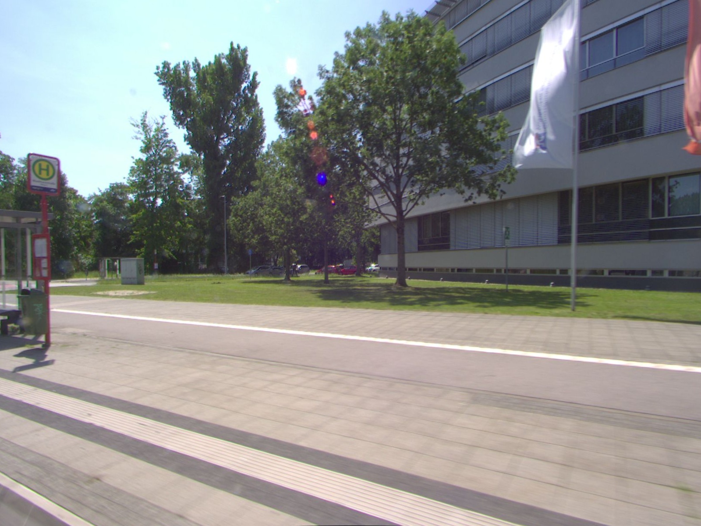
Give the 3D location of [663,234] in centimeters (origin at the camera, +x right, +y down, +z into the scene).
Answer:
(1334, -116, 1841)

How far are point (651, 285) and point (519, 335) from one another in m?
15.2

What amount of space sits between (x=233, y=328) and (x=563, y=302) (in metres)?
9.34

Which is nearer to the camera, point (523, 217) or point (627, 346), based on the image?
point (627, 346)

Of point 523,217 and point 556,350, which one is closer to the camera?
point 556,350

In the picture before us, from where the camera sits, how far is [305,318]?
9780 millimetres

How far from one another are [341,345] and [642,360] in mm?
4072

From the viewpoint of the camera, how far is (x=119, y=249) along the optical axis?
233ft

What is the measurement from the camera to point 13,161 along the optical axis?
175ft

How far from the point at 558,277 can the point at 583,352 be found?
1787 centimetres

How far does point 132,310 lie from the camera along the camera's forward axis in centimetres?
1219

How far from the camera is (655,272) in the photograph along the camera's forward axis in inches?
732

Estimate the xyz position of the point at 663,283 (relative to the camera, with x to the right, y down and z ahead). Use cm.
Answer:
(1326, 86, 1825)

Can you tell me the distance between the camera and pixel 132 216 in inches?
2361

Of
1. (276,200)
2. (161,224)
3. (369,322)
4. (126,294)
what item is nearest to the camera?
(369,322)

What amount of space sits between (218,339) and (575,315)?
7.30m

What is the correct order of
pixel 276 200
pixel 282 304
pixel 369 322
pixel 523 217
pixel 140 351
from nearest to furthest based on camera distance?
pixel 140 351
pixel 369 322
pixel 282 304
pixel 523 217
pixel 276 200

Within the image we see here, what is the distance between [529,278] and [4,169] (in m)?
57.6

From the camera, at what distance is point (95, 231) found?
6940cm

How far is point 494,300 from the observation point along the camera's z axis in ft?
42.6

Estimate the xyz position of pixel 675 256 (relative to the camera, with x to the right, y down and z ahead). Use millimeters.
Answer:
(13510, -245, 17916)

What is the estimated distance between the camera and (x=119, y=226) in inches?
2636
